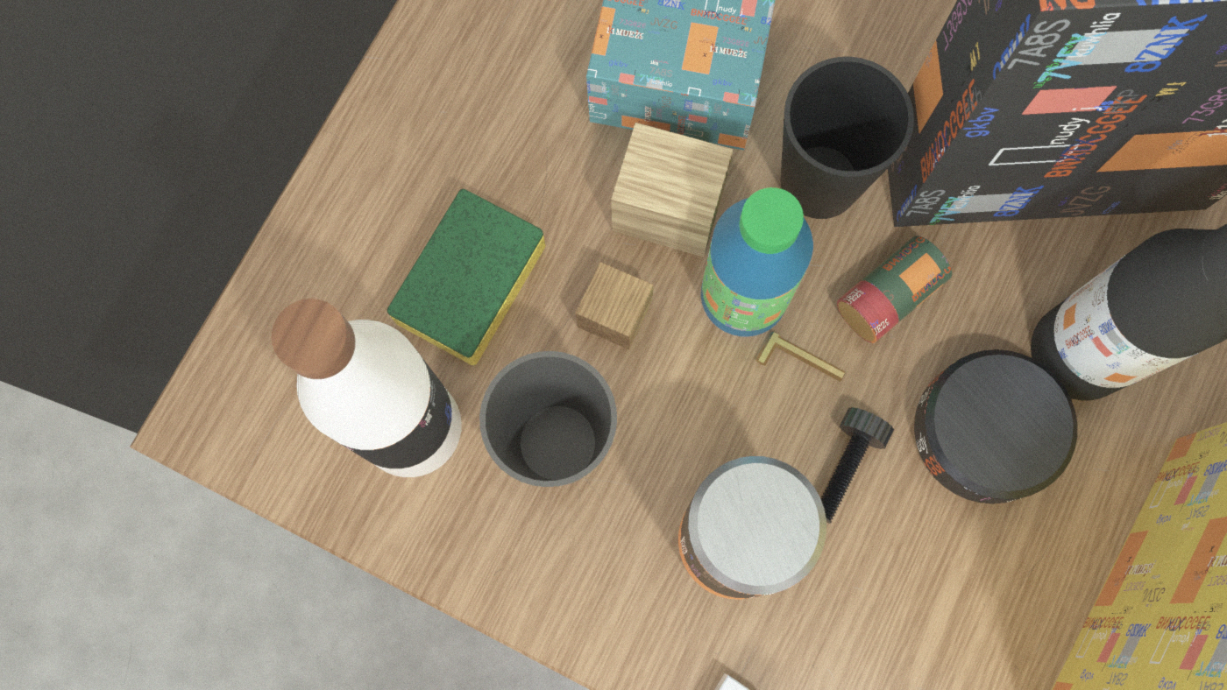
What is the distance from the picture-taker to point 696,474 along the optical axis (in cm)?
69.3

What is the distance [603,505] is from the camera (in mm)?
689

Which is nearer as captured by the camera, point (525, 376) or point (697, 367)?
point (525, 376)

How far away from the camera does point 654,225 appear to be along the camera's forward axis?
69.3cm

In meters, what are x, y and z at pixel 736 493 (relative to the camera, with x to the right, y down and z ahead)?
(0.059, 0.071, 0.568)

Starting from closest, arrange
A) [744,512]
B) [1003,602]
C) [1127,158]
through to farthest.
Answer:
1. [744,512]
2. [1127,158]
3. [1003,602]

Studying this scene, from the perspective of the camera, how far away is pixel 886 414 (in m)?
0.699

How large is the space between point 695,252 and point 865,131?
0.400 feet

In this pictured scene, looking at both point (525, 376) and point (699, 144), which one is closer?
point (525, 376)

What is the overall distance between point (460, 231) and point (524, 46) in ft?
0.458

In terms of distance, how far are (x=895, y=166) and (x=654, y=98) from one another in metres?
0.152

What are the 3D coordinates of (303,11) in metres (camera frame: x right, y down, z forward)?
(-0.268, -0.289, 1.028)

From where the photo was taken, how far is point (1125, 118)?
57.9 centimetres

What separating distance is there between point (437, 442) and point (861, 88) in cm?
30.7

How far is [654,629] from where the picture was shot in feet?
2.208

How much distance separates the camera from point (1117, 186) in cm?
67.6

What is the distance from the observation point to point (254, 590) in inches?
62.02
